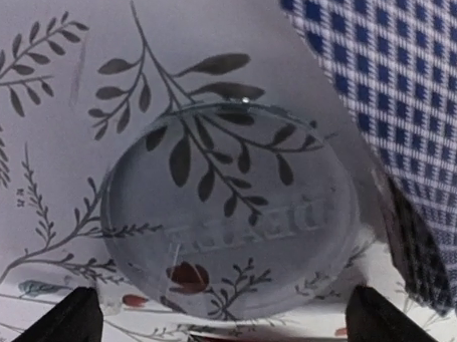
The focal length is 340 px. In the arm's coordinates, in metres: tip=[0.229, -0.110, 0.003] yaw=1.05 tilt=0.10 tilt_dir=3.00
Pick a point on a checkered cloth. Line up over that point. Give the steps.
Checkered cloth: at (426, 49)
Spot straight below the gripper: (224, 308)
Error right in the picture ≈ 0.028 m
Error up in the picture ≈ 0.078 m
Picture right, in the arm's axes = (cos(yaw), sin(yaw)) = (cos(1.05), sin(1.05)) = (0.498, 0.867)
Picture up, in the arm's axes = (-sin(yaw), cos(yaw)) = (-0.867, 0.498)
Move = error right * picture right + error up * picture up = 0.028 * (0.498, 0.867) + 0.078 * (-0.867, 0.498) = (-0.054, 0.063) m
Goal = tip + move = (0.229, -0.110) + (-0.054, 0.063) = (0.175, -0.047) m
Length of the move = sqrt((-0.054)^2 + 0.063^2) = 0.083 m
Lined up before moving (within 0.02 m)? 0.083 >= 0.02, so no
